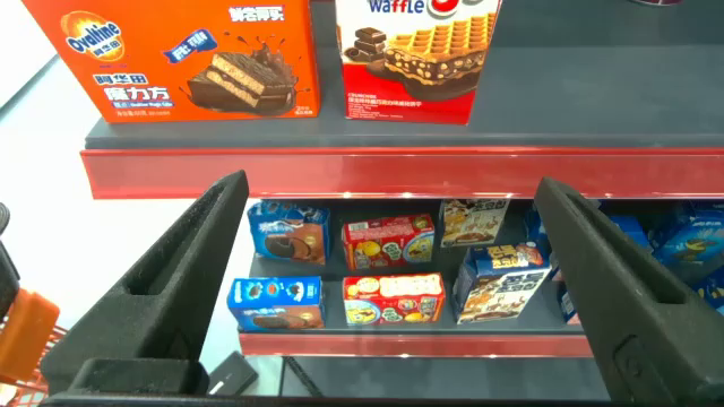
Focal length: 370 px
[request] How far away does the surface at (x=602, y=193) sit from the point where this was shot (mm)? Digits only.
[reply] 289
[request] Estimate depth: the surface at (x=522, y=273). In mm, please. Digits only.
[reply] 492
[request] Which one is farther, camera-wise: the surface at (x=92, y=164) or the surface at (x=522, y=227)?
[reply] surface at (x=522, y=227)
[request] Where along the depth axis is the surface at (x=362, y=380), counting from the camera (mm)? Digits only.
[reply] 895
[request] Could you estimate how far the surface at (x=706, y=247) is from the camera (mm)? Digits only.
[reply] 614
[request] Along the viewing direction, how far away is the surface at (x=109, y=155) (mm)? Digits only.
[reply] 280
